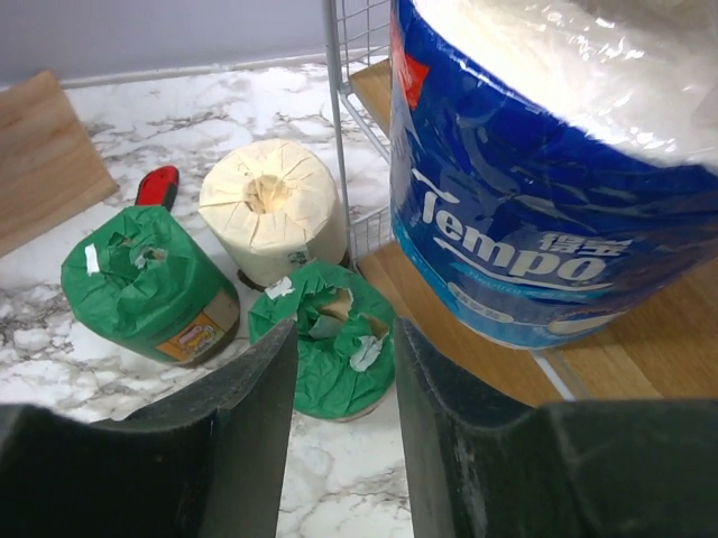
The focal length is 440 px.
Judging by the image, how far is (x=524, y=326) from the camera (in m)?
0.151

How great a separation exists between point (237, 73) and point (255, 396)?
57.5cm

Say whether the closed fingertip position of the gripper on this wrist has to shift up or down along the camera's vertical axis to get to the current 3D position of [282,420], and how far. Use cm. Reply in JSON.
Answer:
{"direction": "down", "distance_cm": 2.0}

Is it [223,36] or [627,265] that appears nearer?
[627,265]

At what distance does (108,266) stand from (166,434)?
342 mm

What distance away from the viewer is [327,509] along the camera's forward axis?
14.82 inches

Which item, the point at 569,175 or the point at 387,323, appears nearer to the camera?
the point at 569,175

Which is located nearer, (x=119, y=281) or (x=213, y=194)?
(x=119, y=281)

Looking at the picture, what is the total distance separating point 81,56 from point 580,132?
2.210ft

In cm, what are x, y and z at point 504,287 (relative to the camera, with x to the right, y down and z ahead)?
(4.2, 0.5, 13.0)

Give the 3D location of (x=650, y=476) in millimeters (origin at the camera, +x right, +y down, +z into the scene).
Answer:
(20, 14, 30)

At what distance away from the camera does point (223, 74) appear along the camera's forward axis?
569 mm

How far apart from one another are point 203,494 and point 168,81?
625 mm

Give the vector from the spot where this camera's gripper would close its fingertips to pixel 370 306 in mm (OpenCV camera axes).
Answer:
(12, 5, 163)

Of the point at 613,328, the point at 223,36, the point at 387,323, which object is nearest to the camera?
the point at 613,328

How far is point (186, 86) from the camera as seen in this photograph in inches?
22.24

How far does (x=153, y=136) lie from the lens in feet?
1.762

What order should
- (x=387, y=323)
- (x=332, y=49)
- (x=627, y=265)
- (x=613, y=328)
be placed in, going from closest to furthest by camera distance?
(x=627, y=265), (x=613, y=328), (x=332, y=49), (x=387, y=323)

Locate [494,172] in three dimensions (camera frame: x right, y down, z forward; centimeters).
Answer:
(2.8, -2.1, 9.3)

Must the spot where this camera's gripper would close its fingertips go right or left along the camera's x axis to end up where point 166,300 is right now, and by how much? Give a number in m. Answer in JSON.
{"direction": "left", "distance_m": 0.137}

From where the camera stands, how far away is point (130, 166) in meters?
0.521

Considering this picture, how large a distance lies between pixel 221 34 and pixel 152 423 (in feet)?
1.963

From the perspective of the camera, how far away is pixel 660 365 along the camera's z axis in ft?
0.529

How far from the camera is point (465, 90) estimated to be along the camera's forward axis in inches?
3.34

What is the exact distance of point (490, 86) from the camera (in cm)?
8.1

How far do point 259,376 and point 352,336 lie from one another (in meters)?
0.211

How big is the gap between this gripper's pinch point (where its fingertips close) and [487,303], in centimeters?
4.8
